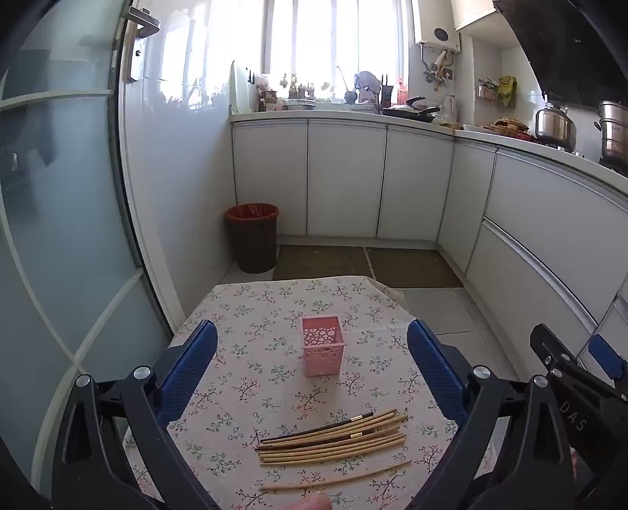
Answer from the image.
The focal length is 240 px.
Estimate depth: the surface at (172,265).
0.695m
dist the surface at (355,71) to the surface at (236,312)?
1.790m
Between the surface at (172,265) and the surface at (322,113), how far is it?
0.945m
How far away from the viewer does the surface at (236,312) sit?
0.594m
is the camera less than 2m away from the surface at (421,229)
yes
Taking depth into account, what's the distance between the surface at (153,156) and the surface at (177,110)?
0.202m
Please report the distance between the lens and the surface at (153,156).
0.533m
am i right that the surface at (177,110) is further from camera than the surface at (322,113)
no
